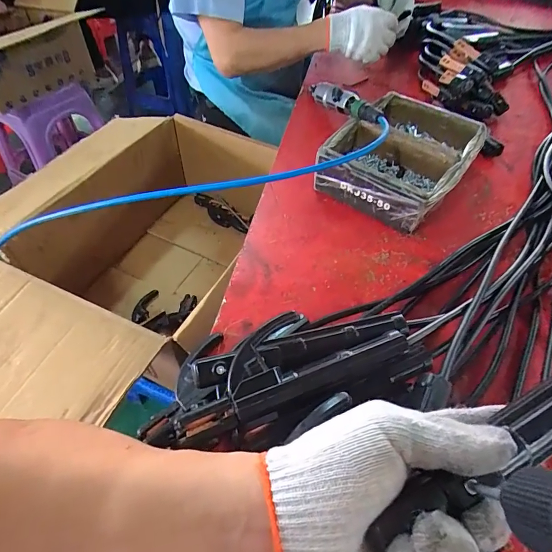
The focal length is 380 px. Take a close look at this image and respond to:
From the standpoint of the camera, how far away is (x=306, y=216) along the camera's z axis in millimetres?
570

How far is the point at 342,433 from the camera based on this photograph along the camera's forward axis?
20.1cm

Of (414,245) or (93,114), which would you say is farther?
(93,114)

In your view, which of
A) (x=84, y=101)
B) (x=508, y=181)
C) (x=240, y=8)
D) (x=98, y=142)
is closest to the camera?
(x=508, y=181)

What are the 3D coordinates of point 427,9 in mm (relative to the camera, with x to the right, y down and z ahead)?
(370, -651, 931)

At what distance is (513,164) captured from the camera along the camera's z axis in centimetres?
66.0

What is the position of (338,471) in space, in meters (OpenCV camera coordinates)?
(0.031, 0.097, 0.188)

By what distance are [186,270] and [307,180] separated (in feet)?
1.258

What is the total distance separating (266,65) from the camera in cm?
80.3

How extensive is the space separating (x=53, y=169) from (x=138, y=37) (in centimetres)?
137.4

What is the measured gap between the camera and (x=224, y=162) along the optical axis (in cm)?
86.8

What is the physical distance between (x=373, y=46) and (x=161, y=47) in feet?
4.070

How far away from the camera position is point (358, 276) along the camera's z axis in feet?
1.624

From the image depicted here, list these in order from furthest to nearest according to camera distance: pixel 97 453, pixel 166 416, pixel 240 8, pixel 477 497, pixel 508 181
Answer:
pixel 240 8 > pixel 508 181 > pixel 166 416 > pixel 97 453 > pixel 477 497

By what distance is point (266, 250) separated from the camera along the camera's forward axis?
0.514 metres

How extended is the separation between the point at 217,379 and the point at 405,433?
0.544 ft

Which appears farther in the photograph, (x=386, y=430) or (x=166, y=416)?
(x=166, y=416)

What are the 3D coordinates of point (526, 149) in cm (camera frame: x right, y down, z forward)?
(45.8, -23.1, 69.7)

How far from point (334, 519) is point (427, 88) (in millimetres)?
817

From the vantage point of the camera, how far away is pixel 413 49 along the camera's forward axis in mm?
940

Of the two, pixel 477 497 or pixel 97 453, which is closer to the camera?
pixel 477 497

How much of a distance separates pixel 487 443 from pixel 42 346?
0.522 metres

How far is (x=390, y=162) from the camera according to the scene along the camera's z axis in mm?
616
